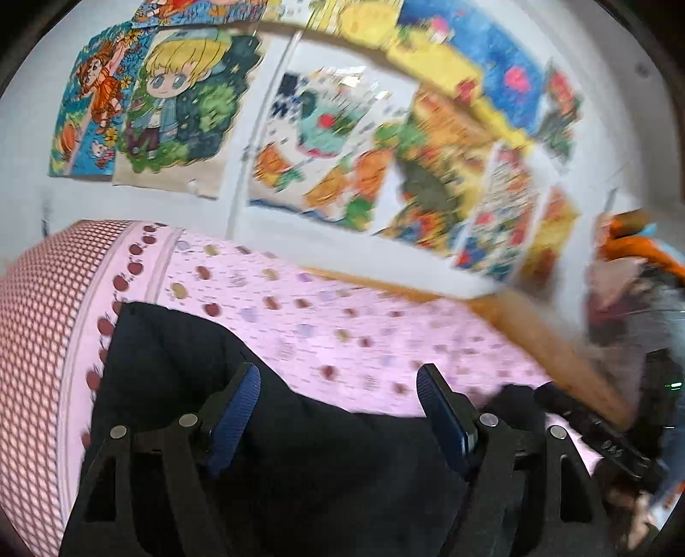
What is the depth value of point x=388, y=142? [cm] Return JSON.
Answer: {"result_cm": 45}
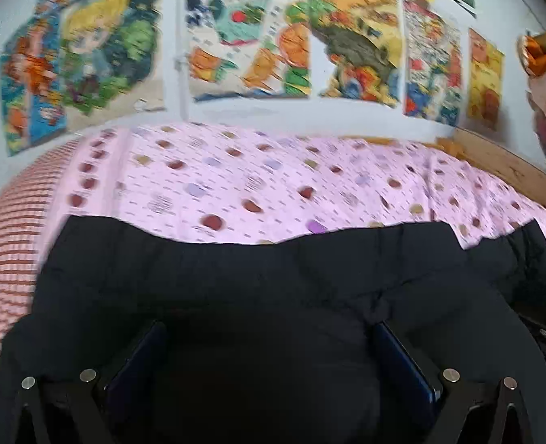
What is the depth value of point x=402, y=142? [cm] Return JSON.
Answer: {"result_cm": 46}
